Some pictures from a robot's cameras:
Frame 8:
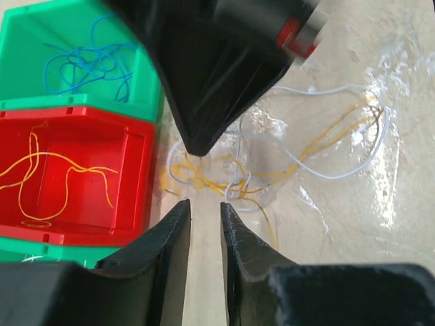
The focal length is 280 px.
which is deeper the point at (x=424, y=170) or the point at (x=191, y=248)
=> the point at (x=191, y=248)
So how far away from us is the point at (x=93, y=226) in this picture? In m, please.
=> roughly 0.301 meters
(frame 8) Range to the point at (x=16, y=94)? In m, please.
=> roughly 0.314 meters
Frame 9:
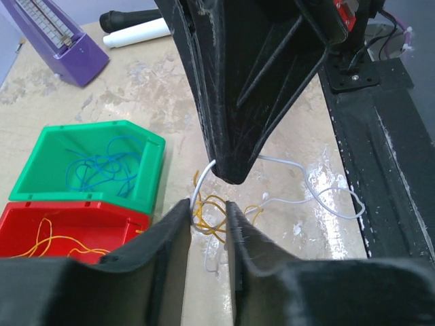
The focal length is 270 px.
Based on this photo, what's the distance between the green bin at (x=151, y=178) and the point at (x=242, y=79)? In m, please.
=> roughly 0.280 meters
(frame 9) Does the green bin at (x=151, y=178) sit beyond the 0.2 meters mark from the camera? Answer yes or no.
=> yes
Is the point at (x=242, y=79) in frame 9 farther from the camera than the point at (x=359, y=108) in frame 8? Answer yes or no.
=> no
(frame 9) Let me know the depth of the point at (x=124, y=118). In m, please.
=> roughly 0.484 meters
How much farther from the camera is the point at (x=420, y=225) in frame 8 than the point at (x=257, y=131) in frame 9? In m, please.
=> 0.086 meters
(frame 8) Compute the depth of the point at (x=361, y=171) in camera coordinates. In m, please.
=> roughly 0.236 meters
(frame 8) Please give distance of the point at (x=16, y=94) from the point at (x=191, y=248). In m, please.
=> roughly 0.262 meters
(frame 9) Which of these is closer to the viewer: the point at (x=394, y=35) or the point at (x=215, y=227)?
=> the point at (x=215, y=227)
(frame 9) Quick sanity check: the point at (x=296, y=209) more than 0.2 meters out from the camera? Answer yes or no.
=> yes
